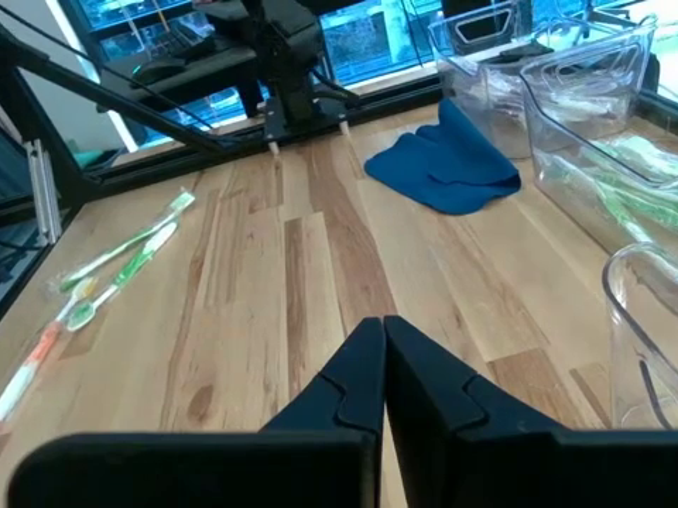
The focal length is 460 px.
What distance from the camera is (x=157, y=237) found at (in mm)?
537

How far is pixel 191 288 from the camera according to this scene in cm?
44.4

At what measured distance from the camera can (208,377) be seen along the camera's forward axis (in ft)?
1.133

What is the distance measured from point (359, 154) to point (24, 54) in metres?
0.440

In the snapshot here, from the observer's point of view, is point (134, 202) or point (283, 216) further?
point (134, 202)

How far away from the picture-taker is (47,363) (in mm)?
407

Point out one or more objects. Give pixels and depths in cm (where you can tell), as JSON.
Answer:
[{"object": "blue cloth", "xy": [451, 161], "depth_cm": 50.8}, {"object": "clear bin walls", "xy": [619, 155]}]

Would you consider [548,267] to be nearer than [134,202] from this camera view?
Yes

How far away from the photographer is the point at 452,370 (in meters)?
0.075

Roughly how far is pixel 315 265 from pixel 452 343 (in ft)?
0.514

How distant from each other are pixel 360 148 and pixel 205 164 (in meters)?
0.243

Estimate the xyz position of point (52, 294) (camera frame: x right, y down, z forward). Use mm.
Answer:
(-312, 44, 502)

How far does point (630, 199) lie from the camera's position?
0.362m

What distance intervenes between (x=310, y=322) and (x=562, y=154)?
27.5 cm

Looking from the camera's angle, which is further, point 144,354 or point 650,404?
point 144,354

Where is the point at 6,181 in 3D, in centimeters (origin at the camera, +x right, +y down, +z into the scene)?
(-201.9, -44.1, 278.9)

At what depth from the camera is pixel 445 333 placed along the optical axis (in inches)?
12.67

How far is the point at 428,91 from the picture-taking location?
0.672 m
